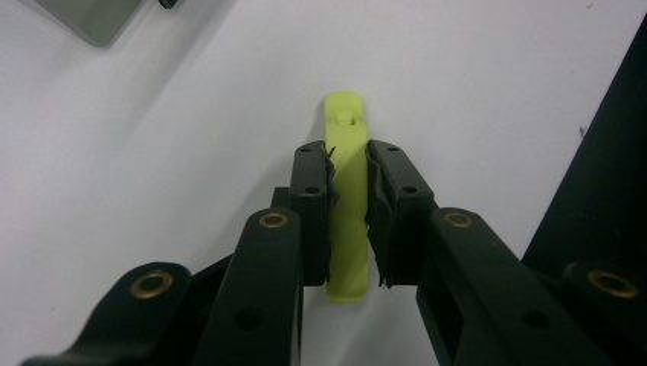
How far is pixel (159, 63) from where the picture was taken (inches)?
Answer: 4.4 in
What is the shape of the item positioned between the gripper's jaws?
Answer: It is long and narrow with rounded ends.
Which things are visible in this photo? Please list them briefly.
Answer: Black gripper jaws, a yellow-green clip-like strip, part of a grey object, a white surface
Measured from the camera, is pixel (566, 256) farther than pixel (238, 331)?
Answer: Yep
Work out whether pixel (159, 349) or the yellow clip at pixel (347, 189) is the more distant one.
Answer: The yellow clip at pixel (347, 189)
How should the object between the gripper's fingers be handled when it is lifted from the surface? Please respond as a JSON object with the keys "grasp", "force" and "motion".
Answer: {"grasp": "Hold it by its two long sides, near the middle", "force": "Gentle but firm", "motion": "Lift it straight up slowly, keeping it level"}
